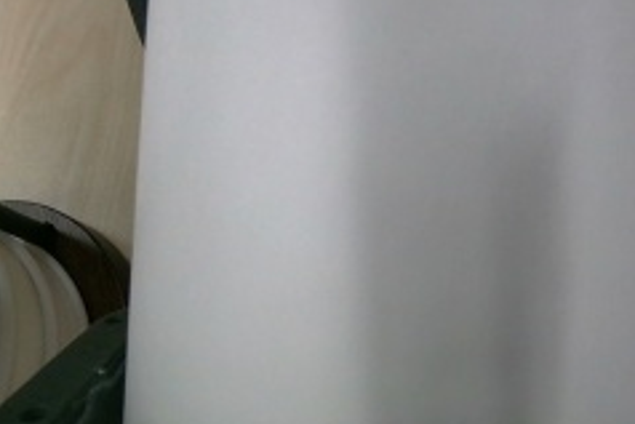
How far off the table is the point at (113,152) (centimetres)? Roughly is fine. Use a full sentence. The point at (113,152) is 0 cm above the table.
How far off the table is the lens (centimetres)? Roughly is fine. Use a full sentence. The lens's height over the table is 15 cm.
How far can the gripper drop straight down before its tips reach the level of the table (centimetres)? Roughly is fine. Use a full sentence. The fingertips are 4 cm off the table.
